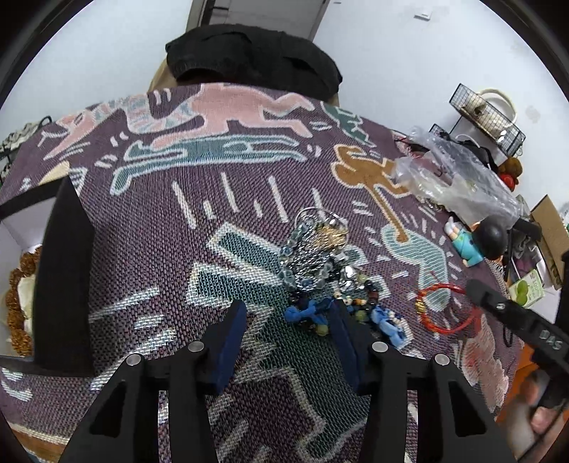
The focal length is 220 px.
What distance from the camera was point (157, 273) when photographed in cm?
13.0

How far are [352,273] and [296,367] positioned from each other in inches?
3.17

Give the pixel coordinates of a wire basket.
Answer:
(487,118)

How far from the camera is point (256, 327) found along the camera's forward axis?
13.1 centimetres

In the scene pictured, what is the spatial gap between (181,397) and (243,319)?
0.203 ft

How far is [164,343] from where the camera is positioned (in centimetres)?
10.8

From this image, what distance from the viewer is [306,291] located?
0.14m

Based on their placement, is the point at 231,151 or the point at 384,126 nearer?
the point at 231,151

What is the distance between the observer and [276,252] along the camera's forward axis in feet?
0.55

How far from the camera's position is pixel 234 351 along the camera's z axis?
8.9 centimetres

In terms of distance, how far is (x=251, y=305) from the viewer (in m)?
0.14

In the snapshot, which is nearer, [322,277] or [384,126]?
[322,277]

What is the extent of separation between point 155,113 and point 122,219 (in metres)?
0.21

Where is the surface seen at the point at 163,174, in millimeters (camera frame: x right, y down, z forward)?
(-120, -71, 181)

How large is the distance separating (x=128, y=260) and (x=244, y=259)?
0.290ft

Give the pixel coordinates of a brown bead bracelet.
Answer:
[14,296]

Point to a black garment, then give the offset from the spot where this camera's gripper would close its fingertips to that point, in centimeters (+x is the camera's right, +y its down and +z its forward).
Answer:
(248, 61), offset (-9.3, -49.7, 26.0)

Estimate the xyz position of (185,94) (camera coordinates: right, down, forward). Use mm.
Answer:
(-156, -234, 249)

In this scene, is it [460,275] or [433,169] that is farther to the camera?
[433,169]

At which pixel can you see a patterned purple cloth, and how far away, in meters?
(213, 214), 0.171 meters

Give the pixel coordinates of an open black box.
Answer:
[63,271]

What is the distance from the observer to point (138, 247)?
135 mm
